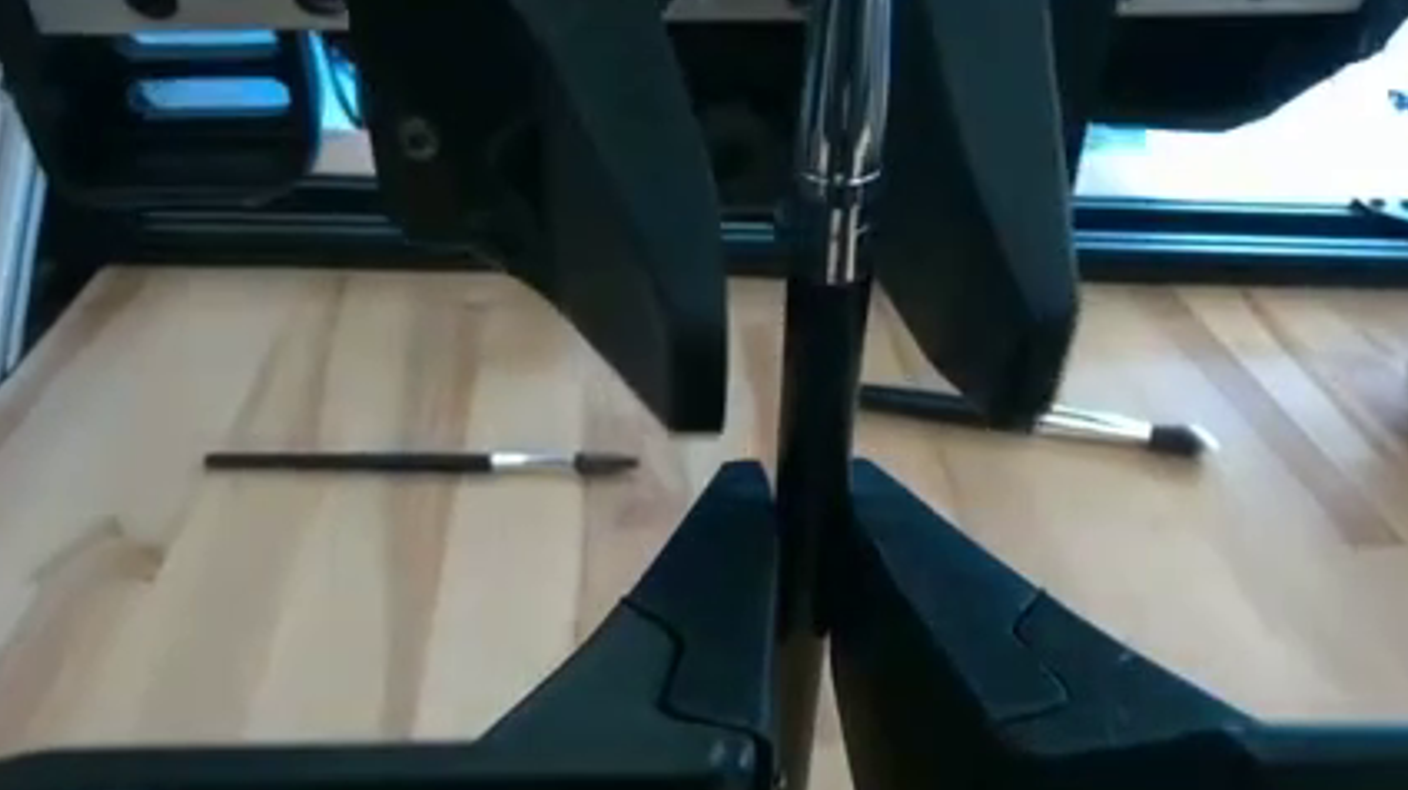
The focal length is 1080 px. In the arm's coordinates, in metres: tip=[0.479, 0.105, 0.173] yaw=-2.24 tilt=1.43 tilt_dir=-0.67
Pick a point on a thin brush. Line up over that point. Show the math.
Thin brush: at (821, 144)
Where the gripper would land: (818, 515)
Offset right in the image ≈ -0.002 m
Offset up in the image ≈ -0.002 m
Image right, in the arm's axes = (cos(yaw), sin(yaw)) = (cos(-2.24), sin(-2.24)) = (-0.620, -0.784)
Image up, in the arm's axes = (-sin(yaw), cos(yaw)) = (0.784, -0.620)
Move = offset right · image right + offset up · image up = -0.002 · (-0.620, -0.784) + (-0.002) · (0.784, -0.620) = (0.000, 0.003) m
New position = tip + move = (0.479, 0.105) + (0.000, 0.003) = (0.479, 0.108) m
Distance to move = √(0.000² + 0.003²) = 0.003 m
Lined up to begin with (within 0.02 m)? 0.003 < 0.02, so yes
